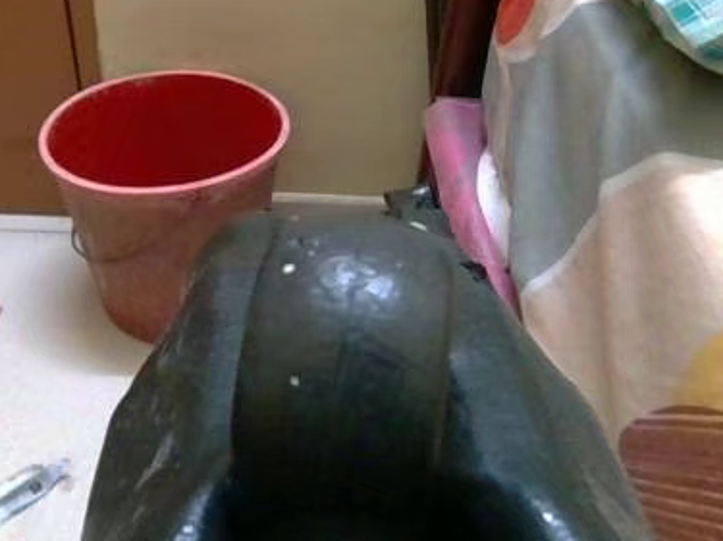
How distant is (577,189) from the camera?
1.921ft

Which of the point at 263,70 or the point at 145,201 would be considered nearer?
the point at 145,201

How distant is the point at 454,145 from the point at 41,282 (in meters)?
0.658

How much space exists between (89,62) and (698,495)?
3.020 feet

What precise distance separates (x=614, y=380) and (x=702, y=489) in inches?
3.97

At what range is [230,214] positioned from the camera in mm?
936

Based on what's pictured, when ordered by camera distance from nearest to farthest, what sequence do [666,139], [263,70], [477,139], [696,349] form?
[696,349] < [666,139] < [477,139] < [263,70]

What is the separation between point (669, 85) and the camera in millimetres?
524

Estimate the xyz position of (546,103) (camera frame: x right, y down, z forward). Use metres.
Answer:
(0.152, -0.139, 0.660)

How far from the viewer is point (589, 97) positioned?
23.13 inches

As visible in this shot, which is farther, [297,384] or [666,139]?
[666,139]

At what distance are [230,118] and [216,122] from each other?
0.081ft

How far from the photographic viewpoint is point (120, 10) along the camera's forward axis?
992 millimetres

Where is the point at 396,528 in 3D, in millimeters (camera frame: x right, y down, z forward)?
(2, 19, 63)

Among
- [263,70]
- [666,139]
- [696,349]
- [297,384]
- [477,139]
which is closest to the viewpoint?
[297,384]

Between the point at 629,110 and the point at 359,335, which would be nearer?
the point at 359,335

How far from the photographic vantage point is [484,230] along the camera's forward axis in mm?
752

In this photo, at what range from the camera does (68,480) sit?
0.910 meters

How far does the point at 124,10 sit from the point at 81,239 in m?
0.311

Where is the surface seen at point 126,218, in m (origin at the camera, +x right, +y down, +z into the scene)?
(-0.268, -0.059, 0.879)

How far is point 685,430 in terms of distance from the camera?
0.417 metres

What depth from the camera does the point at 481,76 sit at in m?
0.912

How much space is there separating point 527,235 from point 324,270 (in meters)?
0.610
